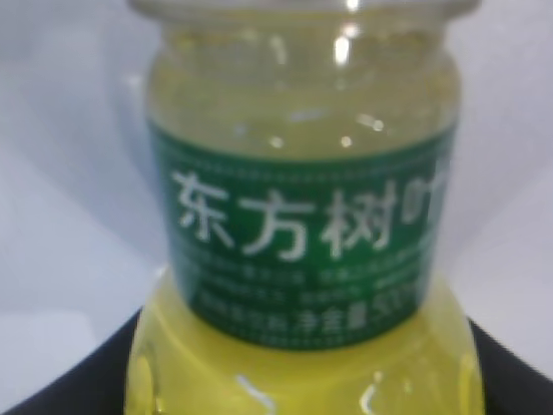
How far does the surface at (x=52, y=58) lie from the point of view of this shot? Use meters. Round it. Answer in JSON. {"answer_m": 0.09}
How far away does the surface at (x=52, y=376) sit from the point where this was shot? Use meters. Round it. Answer in JSON. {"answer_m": 0.14}
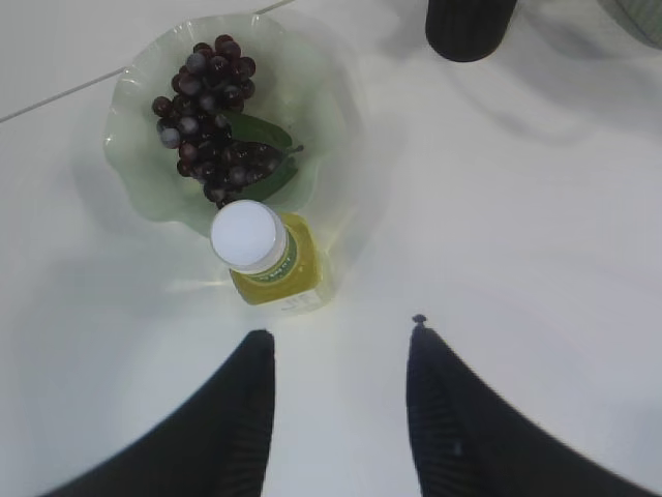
How far does the surface at (x=465, y=281) lie from the point of view of this shot? Use meters. Round it. Answer in JSON. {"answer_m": 0.47}
How far away does the surface at (x=267, y=376) sit from the point where this was shot? Use meters. Round it. Answer in JSON. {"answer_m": 0.11}
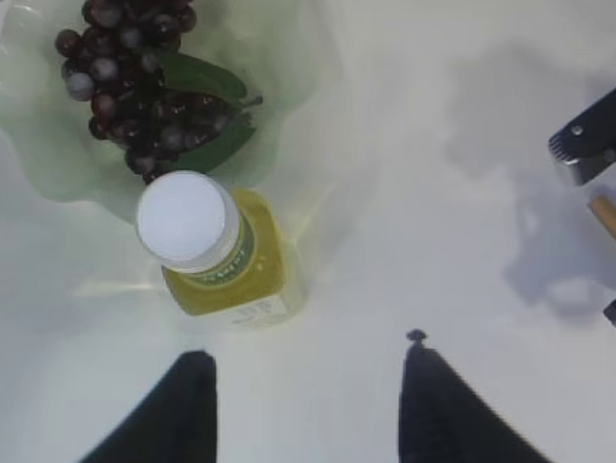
How far does the surface at (x=187, y=220) lie from the point of view of this shot? Use meters. Round it. Answer in JSON. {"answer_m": 0.28}
How far away does the surface at (x=358, y=419) sit from the point where this was shot? Use meters. Round it. Answer in JSON. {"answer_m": 0.46}
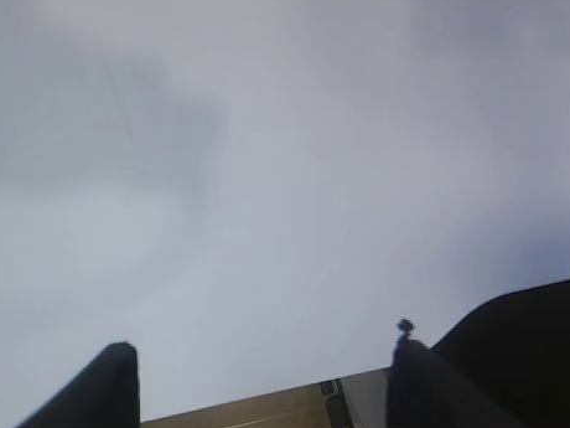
How far does the surface at (x=113, y=226) lie from the point of view of this shot? Use meters. Round it. Answer in JSON. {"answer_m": 0.31}
How far away does the surface at (x=167, y=70) sit from the point where this was shot? Use meters. Round it. Answer in JSON. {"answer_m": 0.30}
